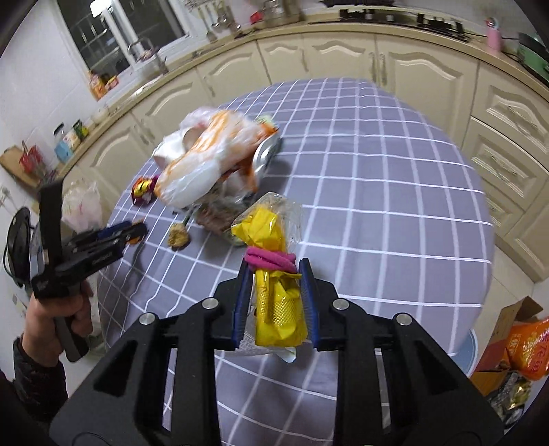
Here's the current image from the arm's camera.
camera range to the point at x=193, y=120 (m): 0.290
the point at x=345, y=222 camera depth (m): 0.175
the point at x=288, y=33 depth (m): 0.805
Euclidean distance the point at x=311, y=75 to the point at x=304, y=121 (m): 0.886
Euclidean the point at x=244, y=62–the point at x=345, y=222 (m): 1.308
